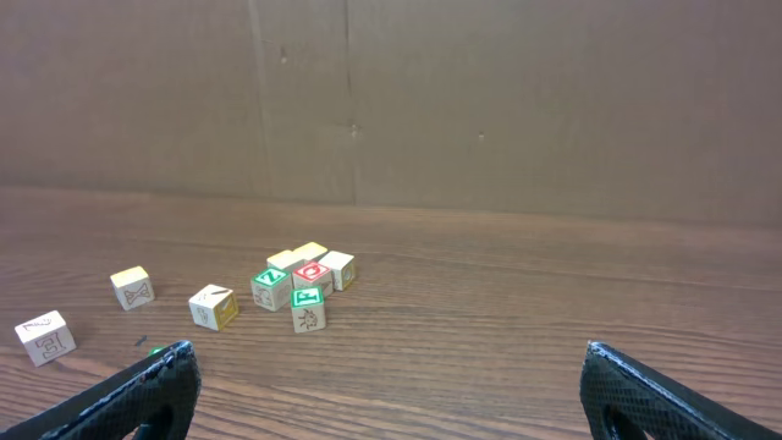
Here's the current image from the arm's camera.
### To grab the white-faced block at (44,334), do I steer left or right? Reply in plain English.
Relative to the end effector, the white-faced block at (44,334) falls on the left.

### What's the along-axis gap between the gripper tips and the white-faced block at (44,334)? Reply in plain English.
The fingertips would come level with the white-faced block at (44,334) after a forward move of 0.194 m.

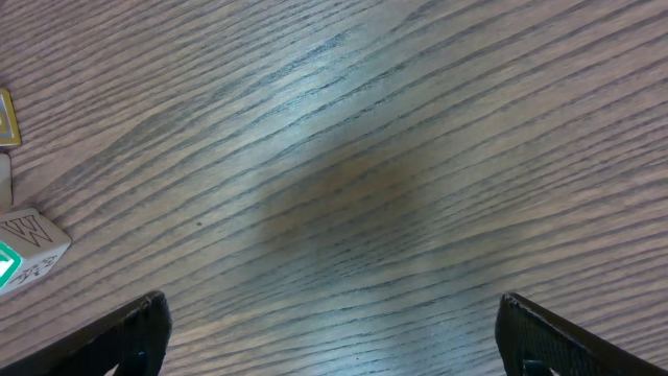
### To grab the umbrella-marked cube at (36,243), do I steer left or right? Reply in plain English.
Relative to the end effector, the umbrella-marked cube at (36,243) falls on the left.

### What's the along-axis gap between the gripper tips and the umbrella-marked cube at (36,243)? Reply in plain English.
The fingertips would come level with the umbrella-marked cube at (36,243) after a forward move of 0.076 m.

